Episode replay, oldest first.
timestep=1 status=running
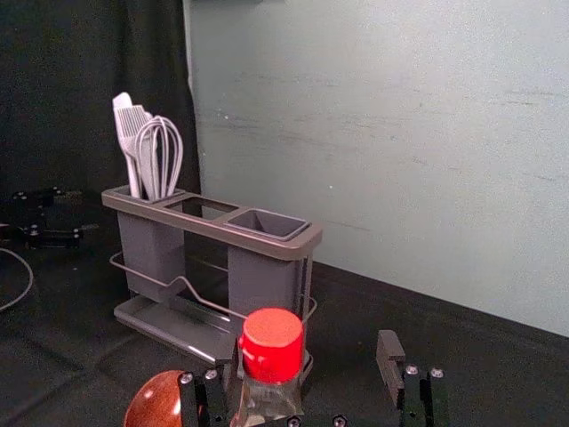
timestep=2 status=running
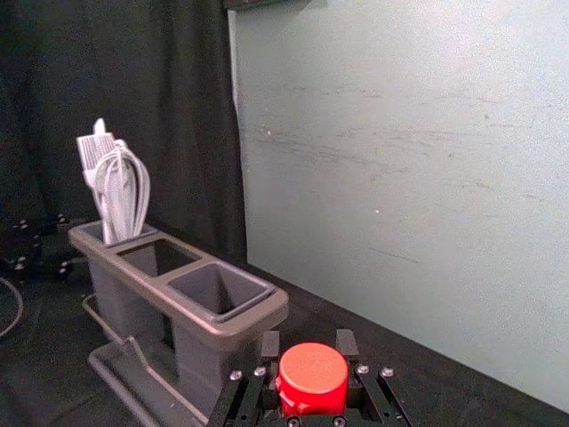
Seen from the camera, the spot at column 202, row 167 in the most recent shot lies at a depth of 37.8 in.
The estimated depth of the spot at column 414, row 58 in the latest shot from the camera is 24.0 in.
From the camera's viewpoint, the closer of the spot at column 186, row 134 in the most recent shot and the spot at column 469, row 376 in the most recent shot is the spot at column 469, row 376 in the most recent shot.
